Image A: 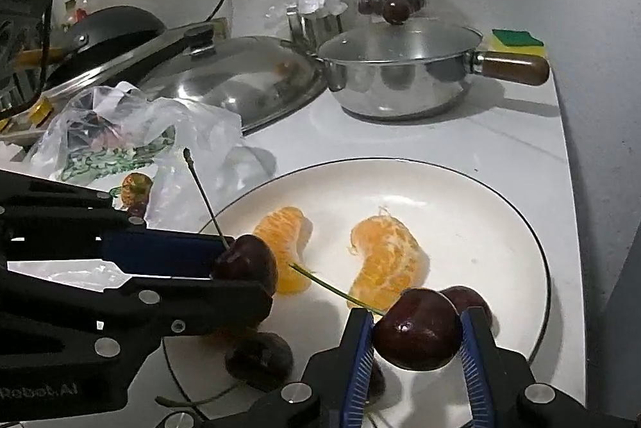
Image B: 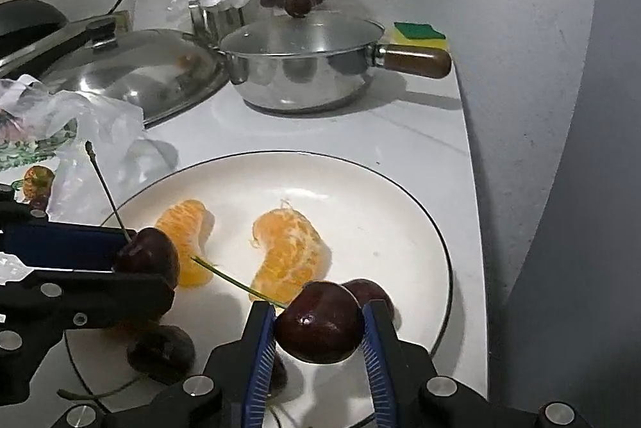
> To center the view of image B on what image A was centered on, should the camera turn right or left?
left
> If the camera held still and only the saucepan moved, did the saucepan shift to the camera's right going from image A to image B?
no
